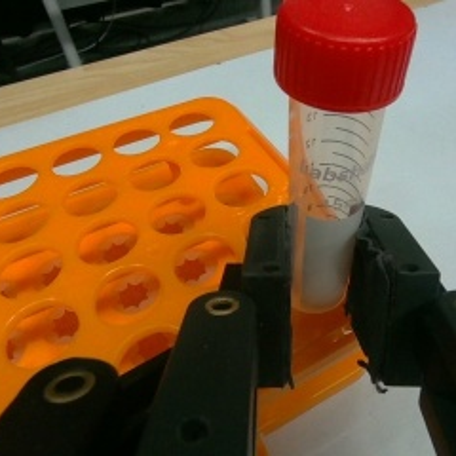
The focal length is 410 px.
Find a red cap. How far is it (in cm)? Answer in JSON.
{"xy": [342, 38], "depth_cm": 4.7}
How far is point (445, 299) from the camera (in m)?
0.07
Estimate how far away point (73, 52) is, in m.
1.39
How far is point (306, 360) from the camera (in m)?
0.09
